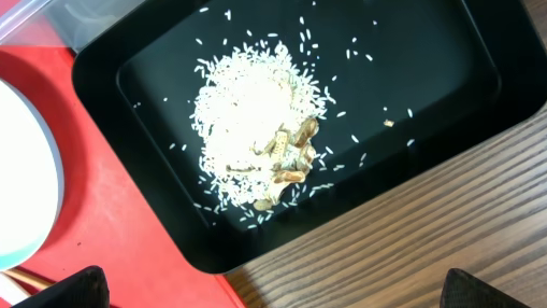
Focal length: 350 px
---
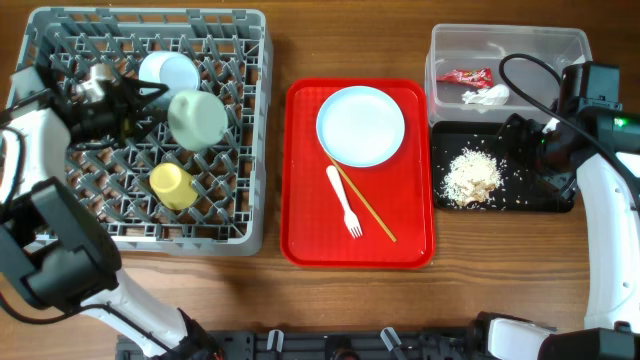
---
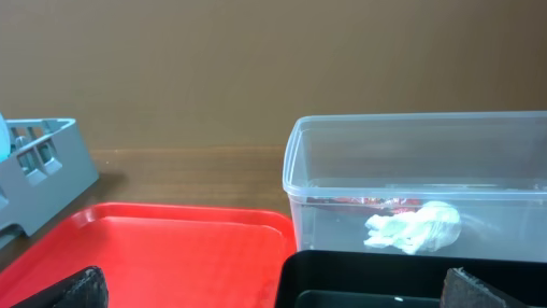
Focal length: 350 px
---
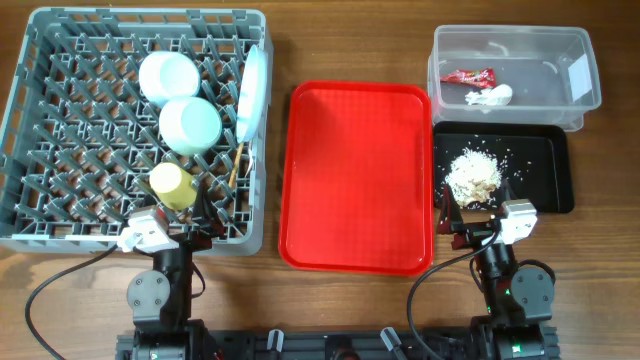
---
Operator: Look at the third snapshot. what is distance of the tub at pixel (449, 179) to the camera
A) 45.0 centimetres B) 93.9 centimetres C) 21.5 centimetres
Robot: A)
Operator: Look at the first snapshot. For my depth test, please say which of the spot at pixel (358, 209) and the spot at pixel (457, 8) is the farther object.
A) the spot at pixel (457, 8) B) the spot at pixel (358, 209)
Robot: B)
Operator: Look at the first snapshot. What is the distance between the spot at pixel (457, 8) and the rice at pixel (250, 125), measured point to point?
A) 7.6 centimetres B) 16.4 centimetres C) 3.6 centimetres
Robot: B)
